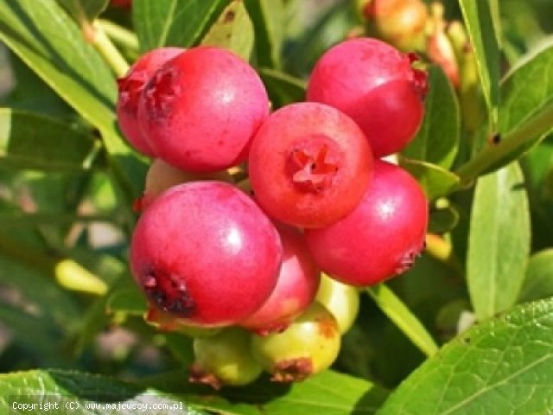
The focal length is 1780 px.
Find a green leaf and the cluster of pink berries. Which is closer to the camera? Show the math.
Green leaf: at (498, 241), depth ≈ 20.0 cm
Cluster of pink berries: at (280, 209), depth ≈ 15.7 cm
Compare the depths: 15.7 < 20.0
Closer to the camera: cluster of pink berries
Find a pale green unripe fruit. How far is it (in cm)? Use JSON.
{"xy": [300, 346], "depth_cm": 17.2}
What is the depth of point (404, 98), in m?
0.166
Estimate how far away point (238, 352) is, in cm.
17.6
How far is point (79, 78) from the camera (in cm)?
19.4
